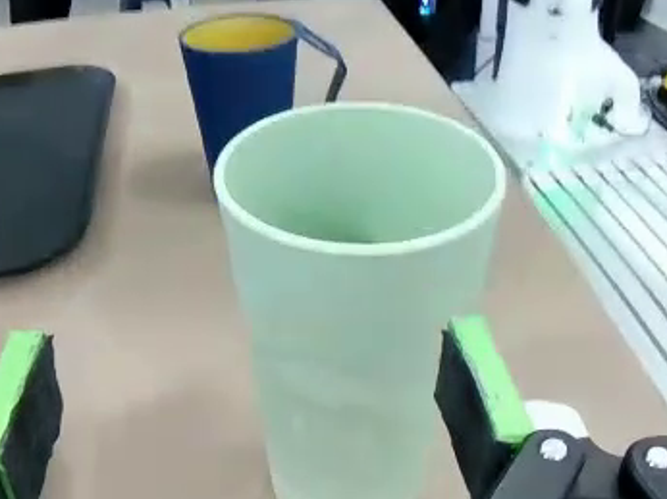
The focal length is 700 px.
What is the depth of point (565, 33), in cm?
73.3
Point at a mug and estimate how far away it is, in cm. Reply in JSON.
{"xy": [243, 83], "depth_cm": 43.0}
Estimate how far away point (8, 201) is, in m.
0.505
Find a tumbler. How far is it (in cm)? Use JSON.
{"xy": [363, 291], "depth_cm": 17.7}
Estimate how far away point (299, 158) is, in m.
0.246
